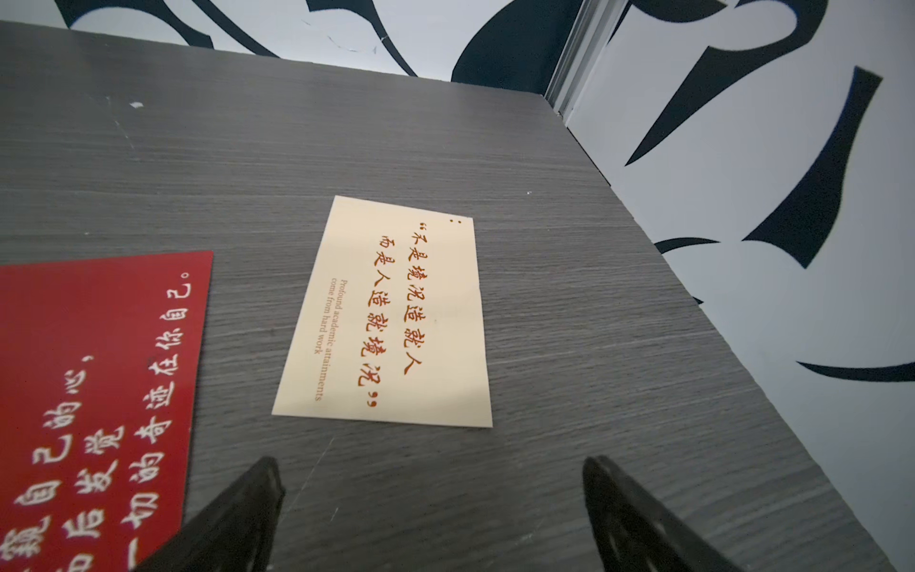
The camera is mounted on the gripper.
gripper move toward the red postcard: Left: 6.1 inches, then up: 0.4 inches, then forward: 2.3 inches
